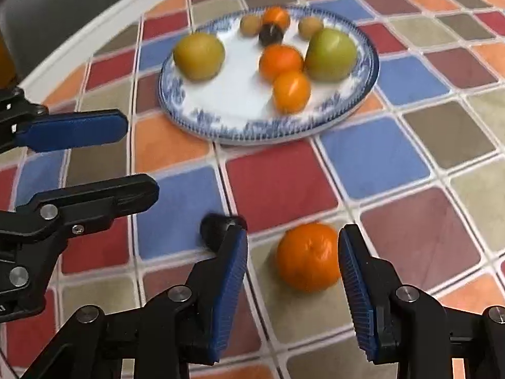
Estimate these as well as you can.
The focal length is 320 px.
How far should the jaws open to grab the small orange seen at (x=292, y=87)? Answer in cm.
3.0 centimetres or so.
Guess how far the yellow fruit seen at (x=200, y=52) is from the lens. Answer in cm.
27.8 centimetres or so.
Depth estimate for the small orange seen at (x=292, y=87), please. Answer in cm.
25.3 centimetres.
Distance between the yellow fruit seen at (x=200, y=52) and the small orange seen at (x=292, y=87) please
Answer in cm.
~9.8 centimetres
